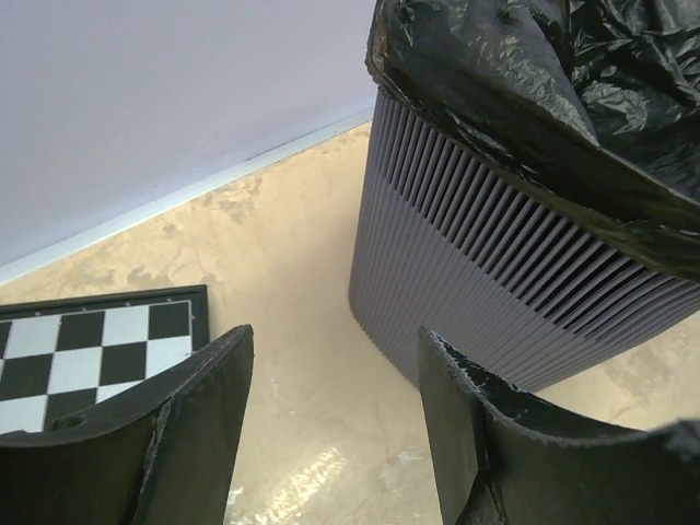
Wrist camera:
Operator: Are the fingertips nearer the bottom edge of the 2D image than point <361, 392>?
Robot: no
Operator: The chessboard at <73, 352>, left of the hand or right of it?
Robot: left
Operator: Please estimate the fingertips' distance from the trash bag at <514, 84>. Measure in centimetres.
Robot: 11.7cm
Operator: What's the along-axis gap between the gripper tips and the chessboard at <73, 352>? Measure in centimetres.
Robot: 10.1cm
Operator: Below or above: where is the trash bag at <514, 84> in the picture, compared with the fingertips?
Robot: above
